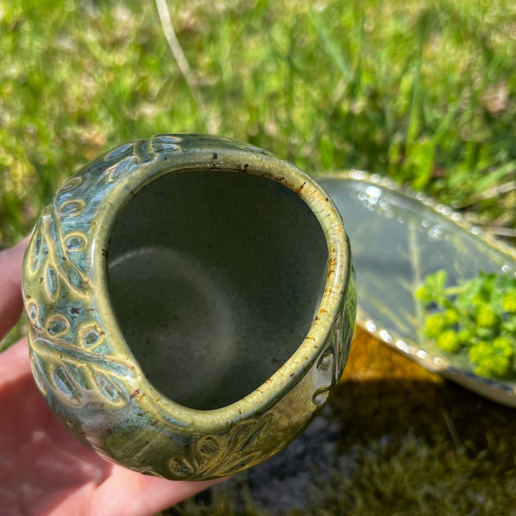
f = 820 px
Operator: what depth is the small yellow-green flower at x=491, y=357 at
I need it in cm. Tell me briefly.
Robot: Close to 30 cm.
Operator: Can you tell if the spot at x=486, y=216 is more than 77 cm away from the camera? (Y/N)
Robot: N.
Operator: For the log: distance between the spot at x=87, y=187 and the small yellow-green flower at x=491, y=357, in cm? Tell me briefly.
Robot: Approximately 16 cm.
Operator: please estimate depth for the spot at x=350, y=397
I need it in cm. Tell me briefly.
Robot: Maybe 32 cm.
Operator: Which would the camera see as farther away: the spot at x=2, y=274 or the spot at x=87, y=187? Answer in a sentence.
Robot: The spot at x=2, y=274, it's more distant.
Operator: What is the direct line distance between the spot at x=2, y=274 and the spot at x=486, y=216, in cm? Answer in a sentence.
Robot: The distance is about 22 cm.
